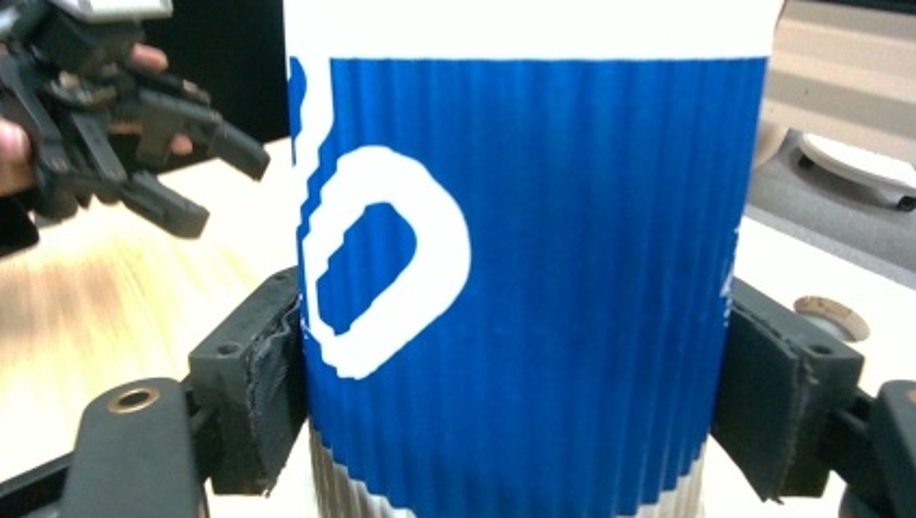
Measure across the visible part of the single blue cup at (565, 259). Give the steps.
Actual size ≈ 5.9 cm
Edges: (299, 259), (733, 259)
Apparent size = 733 − 299 = 434 px
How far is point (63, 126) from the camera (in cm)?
23.9
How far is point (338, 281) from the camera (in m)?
0.06
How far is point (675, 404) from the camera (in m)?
0.06
